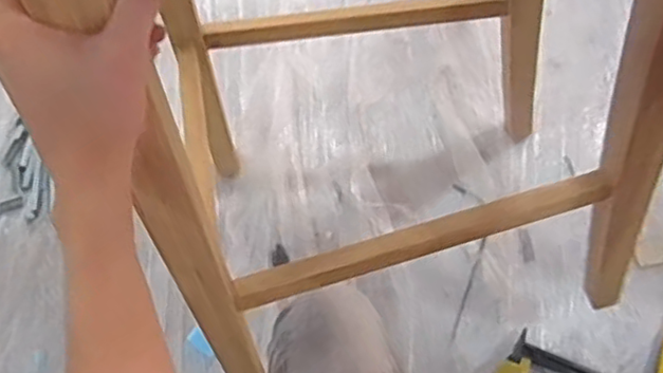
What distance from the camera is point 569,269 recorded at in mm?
905

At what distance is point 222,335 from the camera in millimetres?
599

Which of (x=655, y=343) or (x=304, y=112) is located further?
(x=304, y=112)

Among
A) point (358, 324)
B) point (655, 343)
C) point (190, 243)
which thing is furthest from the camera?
point (655, 343)

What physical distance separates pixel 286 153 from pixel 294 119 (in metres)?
0.055

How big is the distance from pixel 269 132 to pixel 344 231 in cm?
19.1

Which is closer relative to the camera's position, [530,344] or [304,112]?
[530,344]

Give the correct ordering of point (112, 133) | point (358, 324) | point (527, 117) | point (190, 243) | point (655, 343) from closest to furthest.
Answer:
point (112, 133) < point (190, 243) < point (358, 324) < point (655, 343) < point (527, 117)

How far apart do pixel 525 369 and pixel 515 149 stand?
0.318m

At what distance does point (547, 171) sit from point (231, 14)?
21.46 inches

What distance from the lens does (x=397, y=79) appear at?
1.012 metres

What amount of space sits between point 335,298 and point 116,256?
1.512 feet

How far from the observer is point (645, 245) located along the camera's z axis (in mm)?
907

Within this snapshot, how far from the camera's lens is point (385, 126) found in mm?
986

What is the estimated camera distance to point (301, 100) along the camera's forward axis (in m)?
1.011

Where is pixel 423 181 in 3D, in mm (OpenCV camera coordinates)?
(132, -7, 960)

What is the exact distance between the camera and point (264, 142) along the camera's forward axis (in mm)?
987

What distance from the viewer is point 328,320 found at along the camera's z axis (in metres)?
0.766

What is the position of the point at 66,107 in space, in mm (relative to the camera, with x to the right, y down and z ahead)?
(-132, -39, 341)

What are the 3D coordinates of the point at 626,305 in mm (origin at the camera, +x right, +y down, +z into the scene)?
(390, 158, 877)

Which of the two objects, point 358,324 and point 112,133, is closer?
point 112,133

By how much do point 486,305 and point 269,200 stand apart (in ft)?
1.090

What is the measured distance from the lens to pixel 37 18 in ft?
1.093
